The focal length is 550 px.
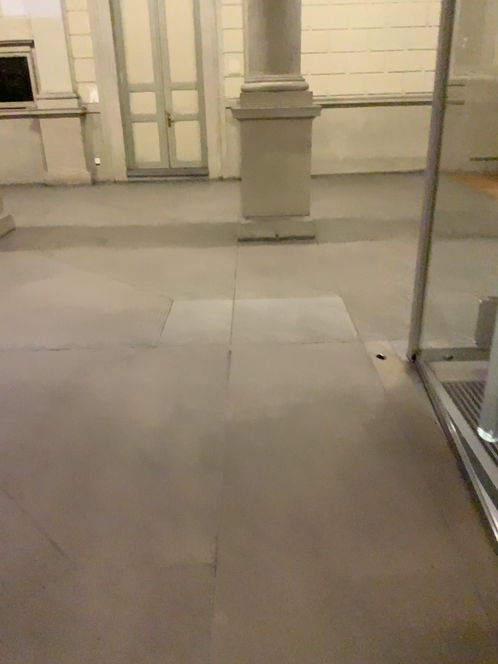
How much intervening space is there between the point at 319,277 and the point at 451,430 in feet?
7.75

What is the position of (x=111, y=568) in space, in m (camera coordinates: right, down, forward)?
(-0.46, 0.83, 1.87)

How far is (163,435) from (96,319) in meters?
1.66

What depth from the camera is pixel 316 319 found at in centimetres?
386

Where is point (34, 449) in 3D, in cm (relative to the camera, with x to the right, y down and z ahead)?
(-98, 57, 254)

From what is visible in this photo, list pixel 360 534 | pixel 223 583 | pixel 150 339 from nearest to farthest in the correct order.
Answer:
1. pixel 223 583
2. pixel 360 534
3. pixel 150 339

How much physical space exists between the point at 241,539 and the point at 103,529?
20.2 inches

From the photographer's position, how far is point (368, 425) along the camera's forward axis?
264cm

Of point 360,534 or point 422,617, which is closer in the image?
point 422,617

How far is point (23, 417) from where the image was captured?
9.16 feet

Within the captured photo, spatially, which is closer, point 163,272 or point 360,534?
point 360,534

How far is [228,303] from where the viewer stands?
13.8 ft

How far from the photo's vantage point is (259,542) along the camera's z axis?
1.97m

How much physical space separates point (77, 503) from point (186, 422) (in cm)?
70

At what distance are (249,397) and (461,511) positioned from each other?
1.22 metres

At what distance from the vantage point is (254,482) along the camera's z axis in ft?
7.48

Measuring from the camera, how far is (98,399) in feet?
9.68

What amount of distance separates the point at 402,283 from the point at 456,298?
51cm

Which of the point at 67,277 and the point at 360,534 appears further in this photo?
the point at 67,277

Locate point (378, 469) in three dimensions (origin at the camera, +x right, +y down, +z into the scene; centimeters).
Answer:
(55, 61, 233)

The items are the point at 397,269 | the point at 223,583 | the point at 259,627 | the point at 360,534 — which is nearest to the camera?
the point at 259,627

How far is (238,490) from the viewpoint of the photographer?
7.34ft

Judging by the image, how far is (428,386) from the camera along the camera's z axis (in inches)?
119
